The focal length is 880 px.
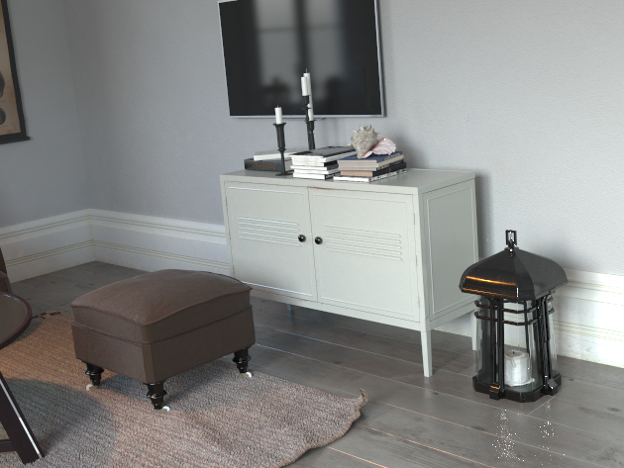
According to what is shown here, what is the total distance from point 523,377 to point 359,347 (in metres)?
0.89

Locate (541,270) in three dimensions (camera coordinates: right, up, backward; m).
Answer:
(0.81, -0.13, -3.11)

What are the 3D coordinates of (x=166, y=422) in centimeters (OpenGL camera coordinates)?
(-52, -68, -316)

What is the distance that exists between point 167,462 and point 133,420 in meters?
0.42

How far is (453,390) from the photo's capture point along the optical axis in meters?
3.31

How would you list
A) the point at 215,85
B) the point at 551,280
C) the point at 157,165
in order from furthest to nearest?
the point at 157,165 → the point at 215,85 → the point at 551,280

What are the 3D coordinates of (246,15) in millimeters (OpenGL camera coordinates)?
(-333, 1106, -4422)

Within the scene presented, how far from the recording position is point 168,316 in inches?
126

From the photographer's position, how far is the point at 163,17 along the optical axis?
4.95m

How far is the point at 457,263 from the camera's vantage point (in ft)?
11.5

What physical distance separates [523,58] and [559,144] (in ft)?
1.20

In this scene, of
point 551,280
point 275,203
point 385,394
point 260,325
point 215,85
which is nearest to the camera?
point 551,280

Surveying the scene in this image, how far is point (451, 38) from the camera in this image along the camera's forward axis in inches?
144

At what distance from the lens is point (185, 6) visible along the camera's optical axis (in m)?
4.80

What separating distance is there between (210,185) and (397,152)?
1619 mm

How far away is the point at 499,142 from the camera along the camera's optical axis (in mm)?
3604

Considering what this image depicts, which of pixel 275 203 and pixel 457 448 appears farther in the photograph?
pixel 275 203

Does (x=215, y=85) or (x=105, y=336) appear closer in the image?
(x=105, y=336)

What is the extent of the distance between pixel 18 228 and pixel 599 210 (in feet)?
12.1

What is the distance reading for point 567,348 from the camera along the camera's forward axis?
11.6 feet

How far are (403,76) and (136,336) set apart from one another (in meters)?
1.64

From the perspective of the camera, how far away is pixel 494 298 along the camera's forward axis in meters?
3.11

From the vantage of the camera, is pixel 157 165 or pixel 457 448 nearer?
pixel 457 448
